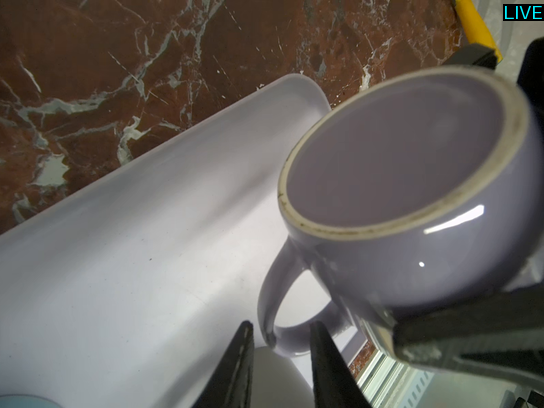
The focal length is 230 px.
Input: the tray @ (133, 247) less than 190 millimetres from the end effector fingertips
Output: yep
